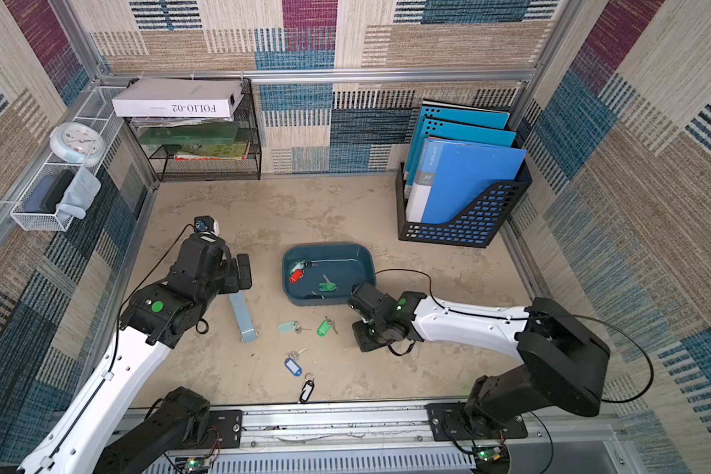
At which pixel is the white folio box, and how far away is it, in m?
(190, 96), 0.830 m
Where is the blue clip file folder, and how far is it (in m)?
(453, 175), 0.891 m
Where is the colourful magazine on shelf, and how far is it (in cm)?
(216, 150), 102.2 cm
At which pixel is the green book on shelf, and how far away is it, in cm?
(221, 132), 104.6 cm
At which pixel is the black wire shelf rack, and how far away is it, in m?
(177, 149), 1.020 m
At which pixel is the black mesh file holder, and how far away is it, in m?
(475, 226), 0.974 m
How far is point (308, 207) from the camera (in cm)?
114.5
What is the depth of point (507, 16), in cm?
86.4
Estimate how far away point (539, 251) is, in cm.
100.2
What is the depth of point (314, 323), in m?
0.90
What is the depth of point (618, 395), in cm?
75.9
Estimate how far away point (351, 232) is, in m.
1.08
